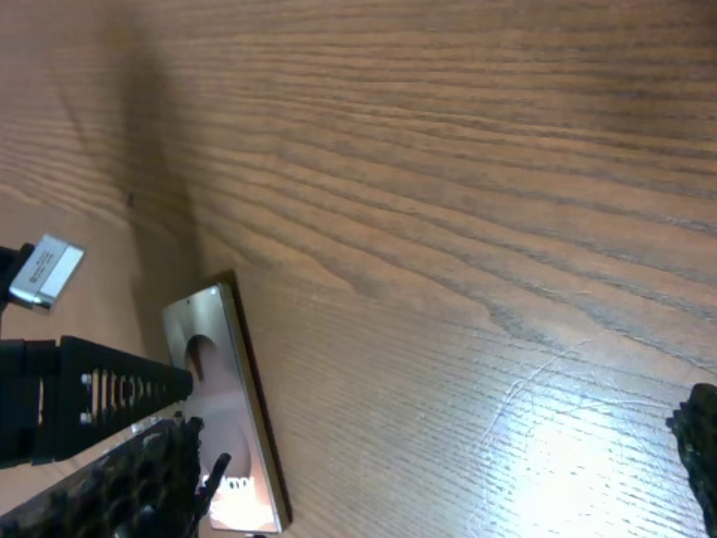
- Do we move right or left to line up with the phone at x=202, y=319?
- Pretty sure it's left.
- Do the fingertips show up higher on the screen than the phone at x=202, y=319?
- No.
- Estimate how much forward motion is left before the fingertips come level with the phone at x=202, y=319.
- 204 mm more.
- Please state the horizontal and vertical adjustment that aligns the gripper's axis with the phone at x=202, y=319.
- Move 146 mm to the left and 94 mm down.
